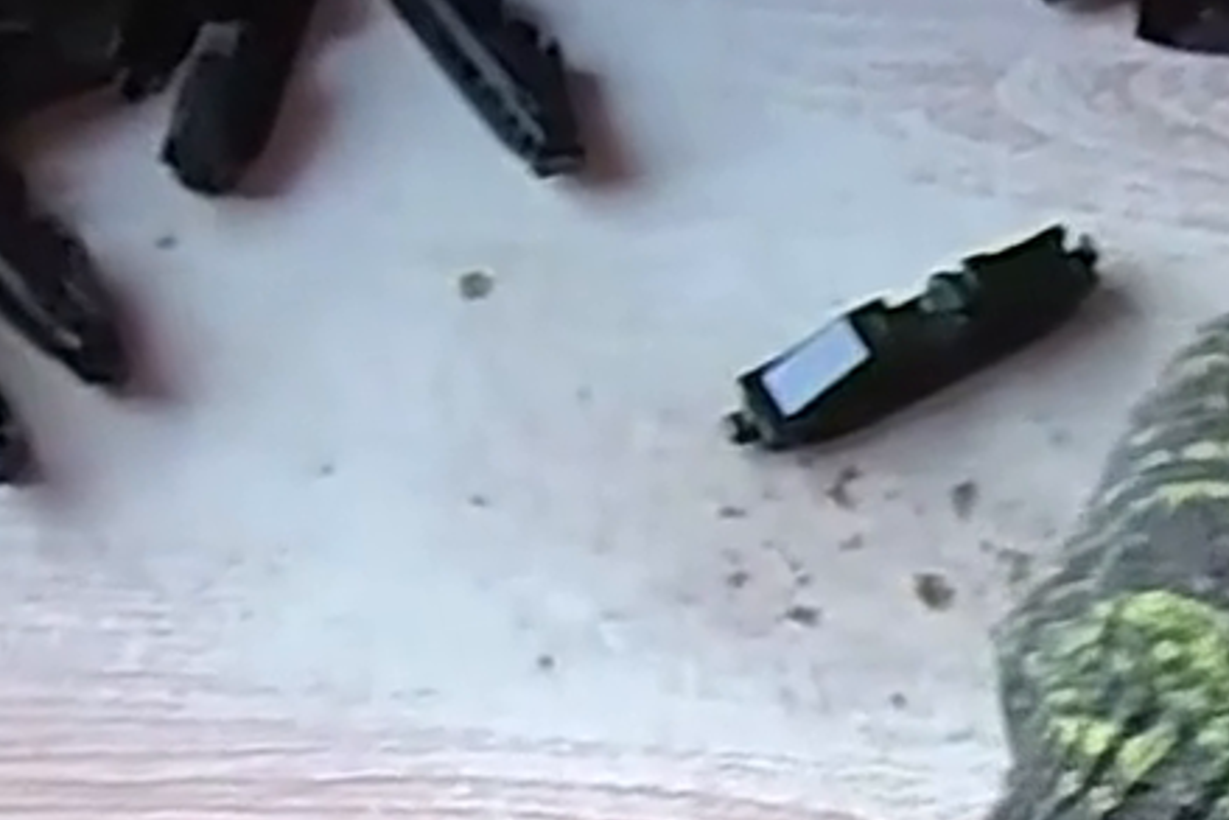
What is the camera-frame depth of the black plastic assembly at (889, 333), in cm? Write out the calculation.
Edge pixels: (727, 430), (1097, 254)
Actual size across the view ≈ 8.1 cm
Size in the image = √((1097 − 727)² + (430 − 254)²) = 410 px
Focal length ≈ 1970 px
Depth = focal length × actual size / size in the image = 1970 × 8.1 / 410 = 38.9 cm
